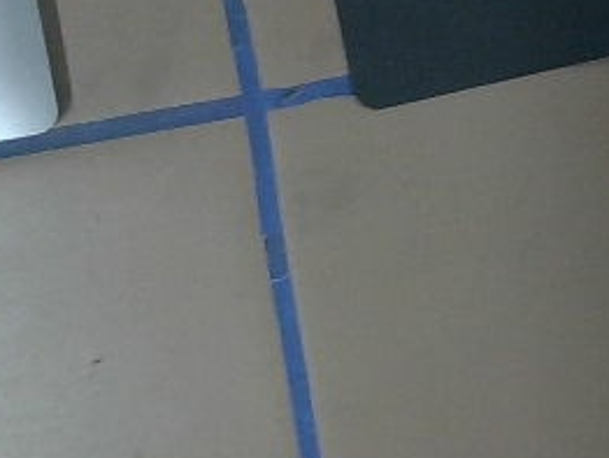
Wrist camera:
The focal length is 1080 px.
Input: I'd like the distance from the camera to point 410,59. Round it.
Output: It's roughly 49 centimetres from the lens.
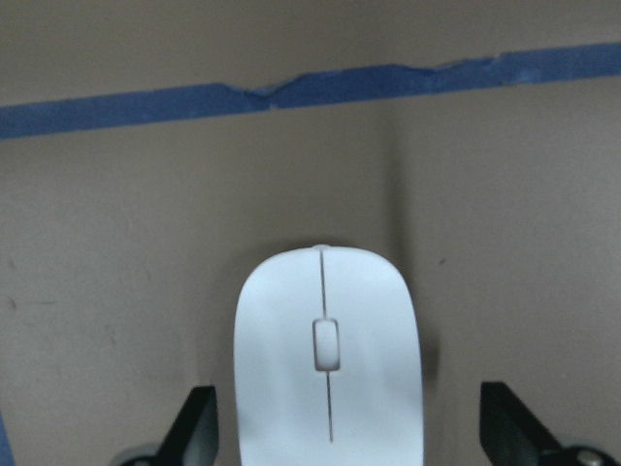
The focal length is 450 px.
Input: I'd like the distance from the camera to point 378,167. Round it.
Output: It's roughly 15 centimetres from the lens.
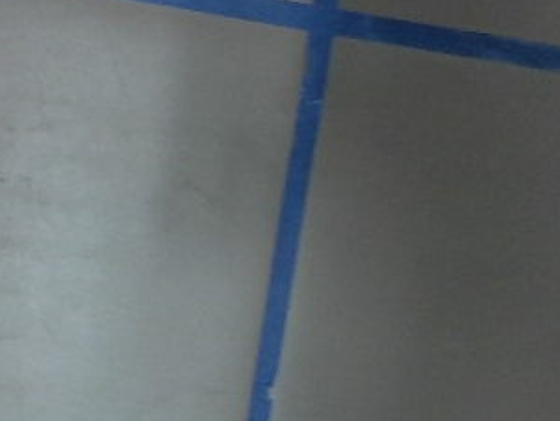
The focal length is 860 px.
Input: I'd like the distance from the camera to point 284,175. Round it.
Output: It's roughly 36 centimetres from the lens.
